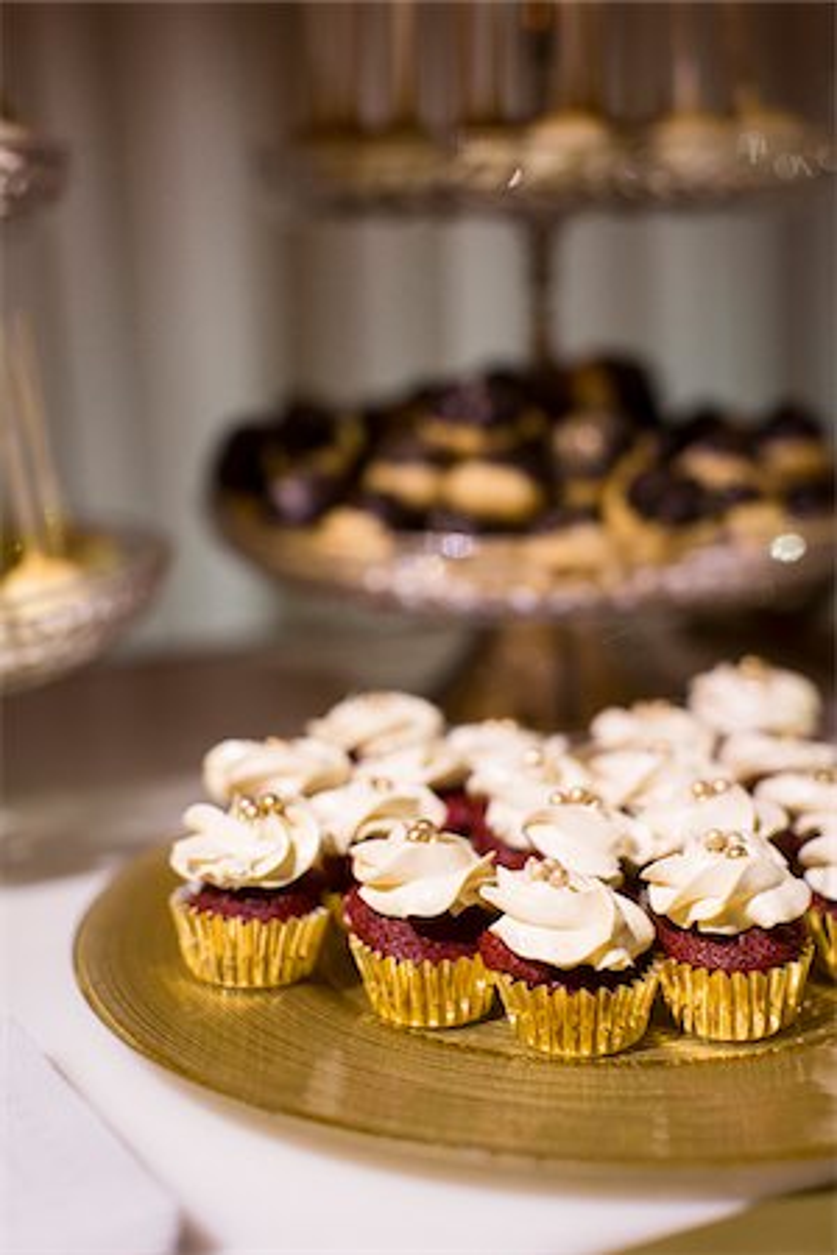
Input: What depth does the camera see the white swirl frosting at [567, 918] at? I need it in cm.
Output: 69.4
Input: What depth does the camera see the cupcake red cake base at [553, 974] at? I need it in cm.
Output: 70.0
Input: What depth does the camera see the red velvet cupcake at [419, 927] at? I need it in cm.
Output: 72.1
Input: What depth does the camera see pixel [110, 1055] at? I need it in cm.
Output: 73.3
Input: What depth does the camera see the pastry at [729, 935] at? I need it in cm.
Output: 71.1
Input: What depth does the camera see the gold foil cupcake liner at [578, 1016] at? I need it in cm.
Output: 69.9
